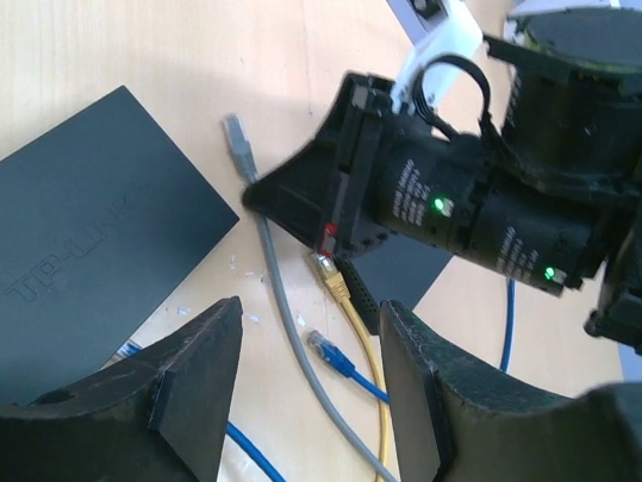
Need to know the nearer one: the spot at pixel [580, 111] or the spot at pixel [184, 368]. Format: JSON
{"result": "spot at pixel [184, 368]"}
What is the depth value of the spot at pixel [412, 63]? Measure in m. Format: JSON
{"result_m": 0.231}
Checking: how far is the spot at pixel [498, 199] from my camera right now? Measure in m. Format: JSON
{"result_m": 0.213}
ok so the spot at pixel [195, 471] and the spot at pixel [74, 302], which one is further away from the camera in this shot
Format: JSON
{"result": "spot at pixel [74, 302]"}
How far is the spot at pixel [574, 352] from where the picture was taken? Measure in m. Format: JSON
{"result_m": 0.606}
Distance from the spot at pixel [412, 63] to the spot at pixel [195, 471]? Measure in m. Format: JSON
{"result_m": 0.204}
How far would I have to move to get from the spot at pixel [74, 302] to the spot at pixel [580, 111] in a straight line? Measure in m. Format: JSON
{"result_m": 0.226}
